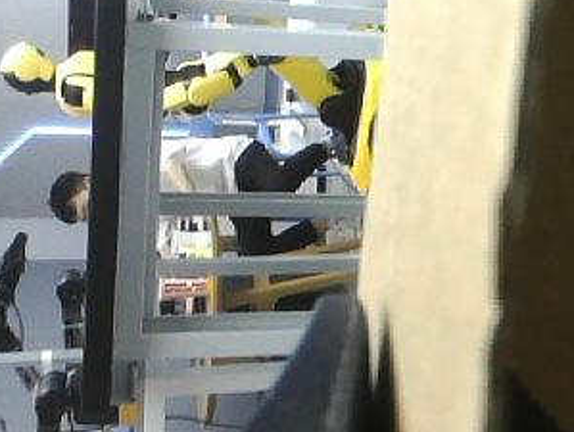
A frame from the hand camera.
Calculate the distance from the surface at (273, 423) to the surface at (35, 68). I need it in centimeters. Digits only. 338.6
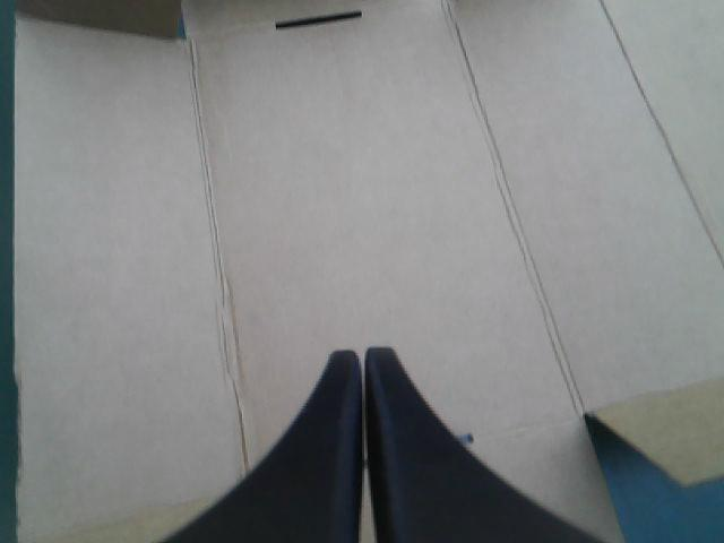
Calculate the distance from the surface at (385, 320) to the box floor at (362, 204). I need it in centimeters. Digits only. 7.3
